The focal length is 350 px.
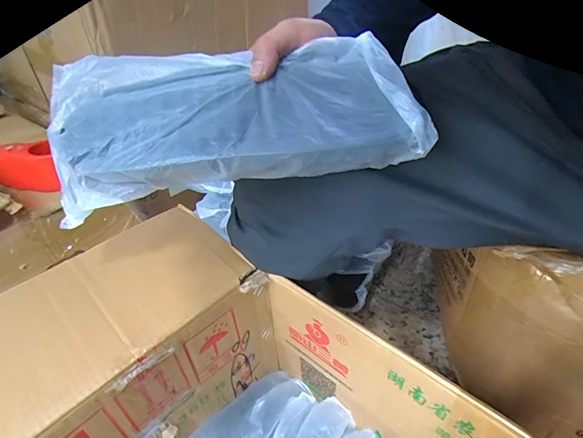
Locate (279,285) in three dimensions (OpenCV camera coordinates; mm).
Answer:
(-13, 75, 395)

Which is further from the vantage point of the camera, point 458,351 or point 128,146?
point 458,351

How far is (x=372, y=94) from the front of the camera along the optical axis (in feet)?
0.944

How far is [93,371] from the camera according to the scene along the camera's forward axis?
0.998ft

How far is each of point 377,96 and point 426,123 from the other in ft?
0.157

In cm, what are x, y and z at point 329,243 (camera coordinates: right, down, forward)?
(4.0, 2.5, 36.9)

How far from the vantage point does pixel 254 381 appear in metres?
0.493

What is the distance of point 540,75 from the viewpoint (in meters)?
0.317

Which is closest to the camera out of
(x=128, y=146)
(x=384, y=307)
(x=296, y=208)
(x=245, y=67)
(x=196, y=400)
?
(x=128, y=146)

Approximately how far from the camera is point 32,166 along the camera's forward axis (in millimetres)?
538

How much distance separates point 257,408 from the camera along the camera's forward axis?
0.452 meters

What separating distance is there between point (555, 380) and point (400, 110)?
0.398 m

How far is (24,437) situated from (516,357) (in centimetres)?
52.7

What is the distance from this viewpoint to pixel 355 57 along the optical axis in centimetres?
30.5

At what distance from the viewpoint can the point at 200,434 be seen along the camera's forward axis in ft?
1.407

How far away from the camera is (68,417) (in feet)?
0.929

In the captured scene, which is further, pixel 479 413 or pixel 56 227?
pixel 56 227

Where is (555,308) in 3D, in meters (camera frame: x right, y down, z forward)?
(0.293, 0.099, 0.391)

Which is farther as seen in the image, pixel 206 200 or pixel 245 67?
pixel 206 200

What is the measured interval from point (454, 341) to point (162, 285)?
1.533 feet

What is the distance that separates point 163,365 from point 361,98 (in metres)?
0.301

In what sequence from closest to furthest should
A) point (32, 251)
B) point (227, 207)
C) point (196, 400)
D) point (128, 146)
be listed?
point (128, 146) < point (196, 400) < point (32, 251) < point (227, 207)

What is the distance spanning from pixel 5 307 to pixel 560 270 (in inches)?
21.60
